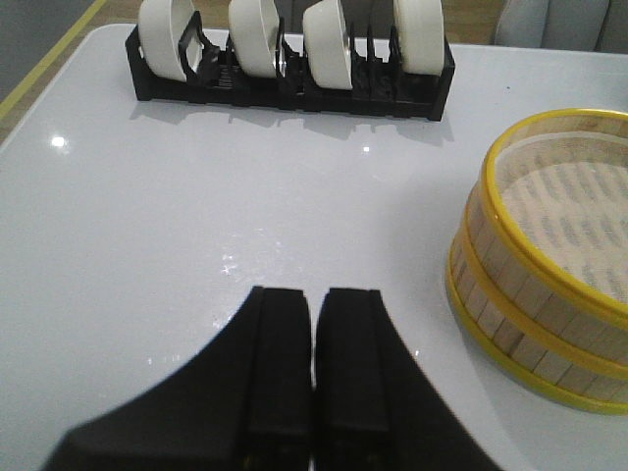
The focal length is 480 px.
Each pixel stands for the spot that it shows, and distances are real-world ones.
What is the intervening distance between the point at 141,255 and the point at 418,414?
0.423 metres

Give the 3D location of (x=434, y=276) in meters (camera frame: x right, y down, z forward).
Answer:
(0.114, 0.060, 0.459)

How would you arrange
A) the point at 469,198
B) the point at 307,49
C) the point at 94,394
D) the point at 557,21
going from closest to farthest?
the point at 94,394 → the point at 469,198 → the point at 307,49 → the point at 557,21

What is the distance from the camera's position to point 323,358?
0.090m

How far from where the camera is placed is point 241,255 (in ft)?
1.527

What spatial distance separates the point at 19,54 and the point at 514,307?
2542 mm

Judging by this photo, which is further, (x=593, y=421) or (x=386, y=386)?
(x=593, y=421)

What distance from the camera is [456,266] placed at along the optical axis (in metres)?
0.426

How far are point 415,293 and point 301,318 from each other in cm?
36.0

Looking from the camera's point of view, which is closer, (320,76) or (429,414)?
(429,414)

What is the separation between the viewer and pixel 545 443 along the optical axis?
1.165 ft

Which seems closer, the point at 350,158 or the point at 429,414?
the point at 429,414

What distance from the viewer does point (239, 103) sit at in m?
0.640

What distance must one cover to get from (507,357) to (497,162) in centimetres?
15.4

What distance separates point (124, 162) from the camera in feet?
1.806

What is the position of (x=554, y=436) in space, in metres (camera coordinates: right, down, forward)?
(0.178, 0.165, 0.359)

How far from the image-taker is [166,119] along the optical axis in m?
0.614

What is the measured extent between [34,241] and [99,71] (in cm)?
32.2

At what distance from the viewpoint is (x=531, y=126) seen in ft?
1.272

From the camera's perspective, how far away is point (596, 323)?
30.1 cm

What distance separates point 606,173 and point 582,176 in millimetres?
22

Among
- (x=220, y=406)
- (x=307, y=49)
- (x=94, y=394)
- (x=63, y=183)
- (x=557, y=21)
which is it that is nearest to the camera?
(x=220, y=406)

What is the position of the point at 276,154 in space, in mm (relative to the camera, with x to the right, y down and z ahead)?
(-47, -71, 579)
